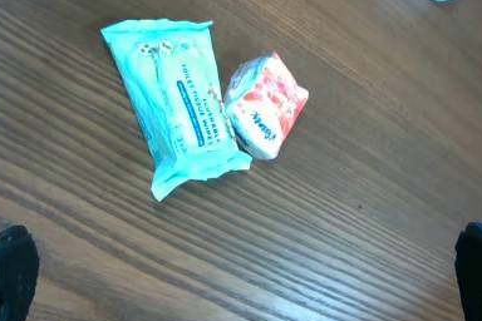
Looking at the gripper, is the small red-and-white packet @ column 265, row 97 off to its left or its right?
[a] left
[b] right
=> [b] right
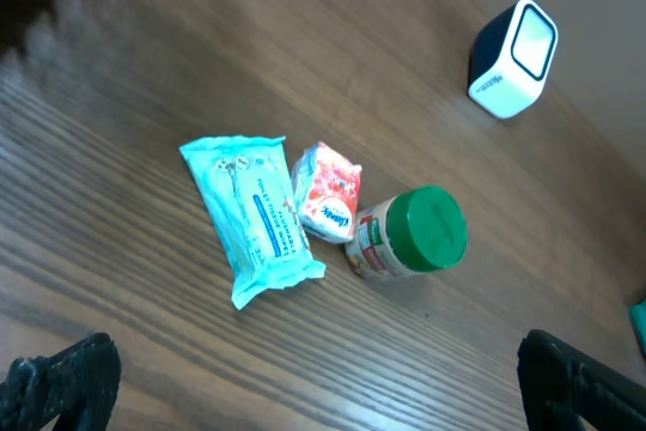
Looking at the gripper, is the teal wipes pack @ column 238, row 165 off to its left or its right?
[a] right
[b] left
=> [b] left
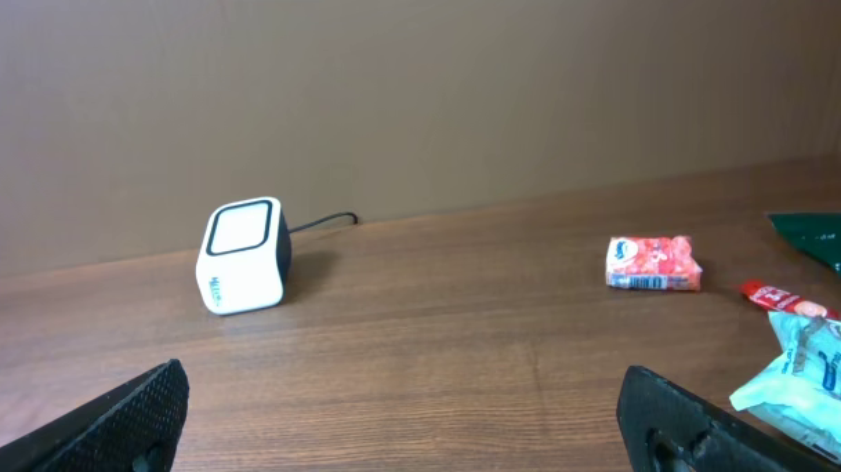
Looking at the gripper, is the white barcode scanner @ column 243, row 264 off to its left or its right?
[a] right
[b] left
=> [b] left
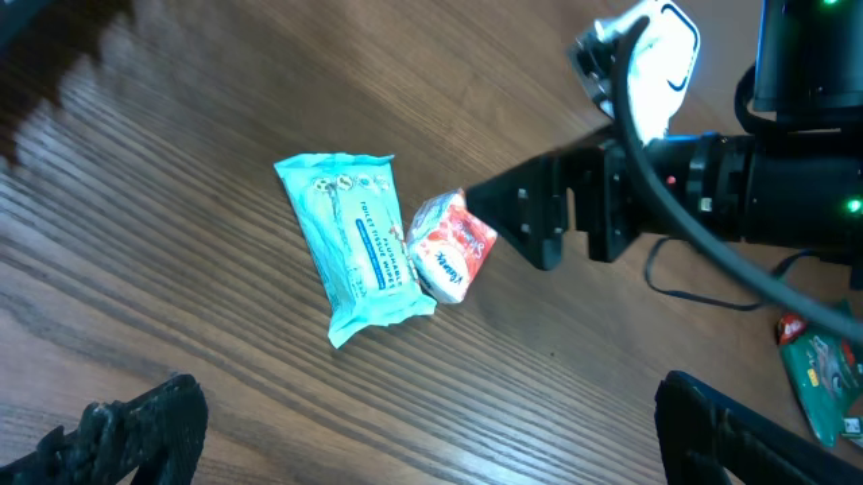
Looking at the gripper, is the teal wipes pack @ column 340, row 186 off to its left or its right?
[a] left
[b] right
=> [a] left
